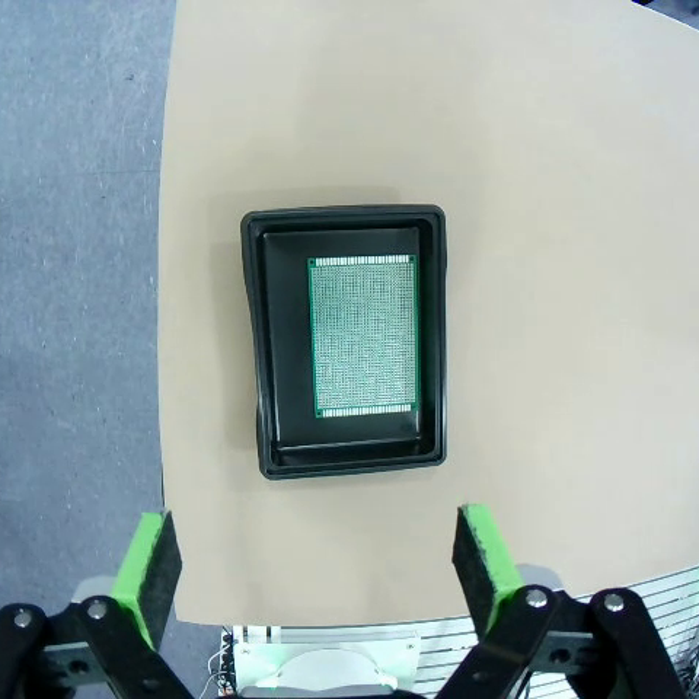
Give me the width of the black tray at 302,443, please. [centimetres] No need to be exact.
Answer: 13
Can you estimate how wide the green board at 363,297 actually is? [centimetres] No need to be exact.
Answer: 8
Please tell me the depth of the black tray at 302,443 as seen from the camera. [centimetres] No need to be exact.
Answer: 40
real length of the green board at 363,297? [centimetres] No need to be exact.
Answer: 12
